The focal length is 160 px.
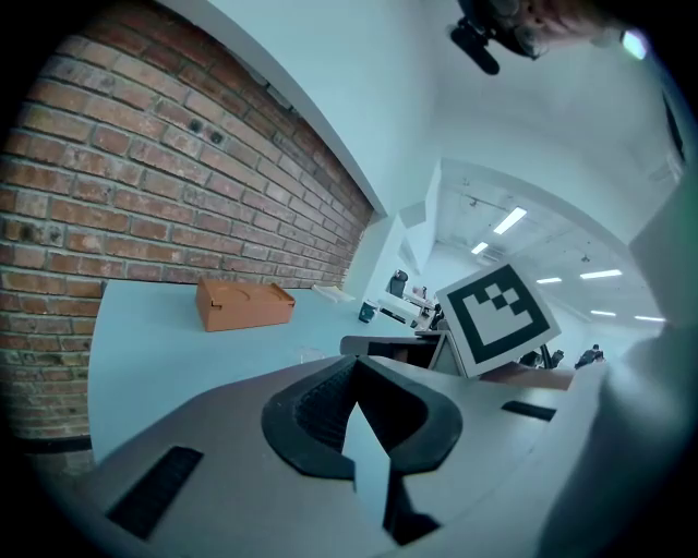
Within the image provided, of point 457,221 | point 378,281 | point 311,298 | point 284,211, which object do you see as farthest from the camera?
point 457,221

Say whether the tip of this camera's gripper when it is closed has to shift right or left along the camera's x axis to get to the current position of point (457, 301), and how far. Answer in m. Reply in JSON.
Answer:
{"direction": "right", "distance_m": 0.065}

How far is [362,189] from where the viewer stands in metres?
0.897

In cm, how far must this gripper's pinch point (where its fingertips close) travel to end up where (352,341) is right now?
4.0

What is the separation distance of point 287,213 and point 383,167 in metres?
0.608

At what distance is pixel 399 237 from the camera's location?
1.398 metres

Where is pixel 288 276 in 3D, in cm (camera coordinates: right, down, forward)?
(-30.5, -0.1, 77.2)

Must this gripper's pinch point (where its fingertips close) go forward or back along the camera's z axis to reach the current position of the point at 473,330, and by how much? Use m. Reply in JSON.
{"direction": "back", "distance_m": 0.024}

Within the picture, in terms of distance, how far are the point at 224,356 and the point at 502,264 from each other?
0.416 m

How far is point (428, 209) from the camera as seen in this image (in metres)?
1.276

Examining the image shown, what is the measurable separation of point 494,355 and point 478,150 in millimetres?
1735

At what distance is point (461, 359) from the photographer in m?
0.083

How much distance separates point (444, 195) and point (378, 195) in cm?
300.7

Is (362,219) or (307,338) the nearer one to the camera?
(307,338)

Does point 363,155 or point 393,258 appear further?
point 393,258

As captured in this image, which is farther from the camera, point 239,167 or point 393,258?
point 393,258

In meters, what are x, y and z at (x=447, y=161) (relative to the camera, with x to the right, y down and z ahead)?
(0.834, -0.994, 1.132)

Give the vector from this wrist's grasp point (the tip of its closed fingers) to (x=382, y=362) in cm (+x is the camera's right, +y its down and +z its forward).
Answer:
(1.1, 0.0, -1.5)

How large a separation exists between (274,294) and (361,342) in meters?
0.412

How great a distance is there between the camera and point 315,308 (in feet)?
2.275

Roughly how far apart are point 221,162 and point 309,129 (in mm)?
372

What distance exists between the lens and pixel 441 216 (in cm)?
386.9

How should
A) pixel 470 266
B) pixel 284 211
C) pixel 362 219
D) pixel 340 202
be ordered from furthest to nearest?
pixel 470 266 → pixel 362 219 → pixel 340 202 → pixel 284 211

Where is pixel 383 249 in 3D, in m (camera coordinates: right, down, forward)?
(0.238, -0.203, 1.193)

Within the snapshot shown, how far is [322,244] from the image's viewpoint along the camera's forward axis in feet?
2.935

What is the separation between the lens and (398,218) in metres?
1.225

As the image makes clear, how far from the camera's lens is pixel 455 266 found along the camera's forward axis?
181.80 inches
